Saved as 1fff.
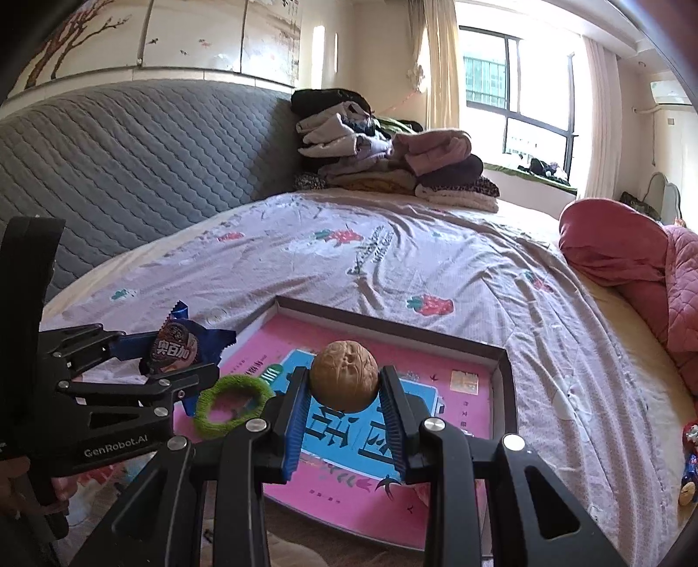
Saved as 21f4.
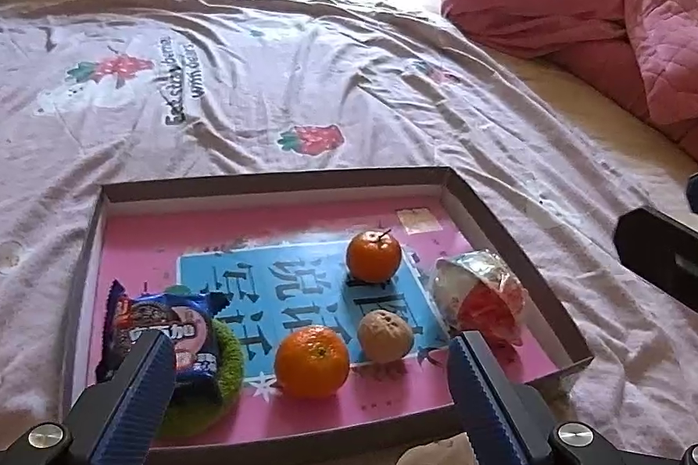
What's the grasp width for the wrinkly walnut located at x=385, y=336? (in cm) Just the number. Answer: 3.0
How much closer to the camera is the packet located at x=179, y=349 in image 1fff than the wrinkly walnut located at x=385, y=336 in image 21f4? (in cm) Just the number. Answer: 10.9
